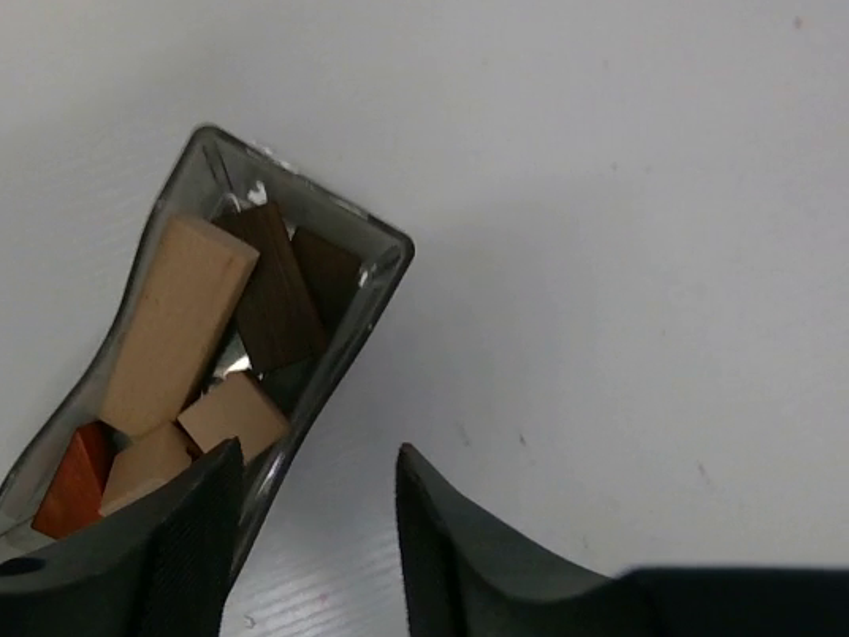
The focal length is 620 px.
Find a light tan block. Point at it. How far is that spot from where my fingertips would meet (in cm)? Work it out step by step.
Where the fingertips would meet: pixel (315, 454), depth ≈ 14.9 cm
Light tan block: pixel (157, 457), depth ≈ 22.6 cm
Ahead = object depth − fingertip depth = 22.6 − 14.9 = 7.7 cm
Right of the fingertips ≈ -6.1 cm
Down from the fingertips ≈ 1.0 cm
Distance = √(ahead² + right² + down²) = √(7.7² + (-6.1)² + 1.0²) = 9.9 cm
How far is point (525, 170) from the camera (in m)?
0.268
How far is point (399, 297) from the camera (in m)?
0.266
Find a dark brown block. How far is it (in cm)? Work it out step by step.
Location: (281, 328)
Edges: (237, 214), (292, 361)
Apparent size = √((292 − 237)² + (361 − 214)²) = 157 px
True size ≈ 6.0 cm
Depth = focal length × true size ÷ apparent size = 620 × 6.0 ÷ 157 = 23.7 cm
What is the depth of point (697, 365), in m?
0.278
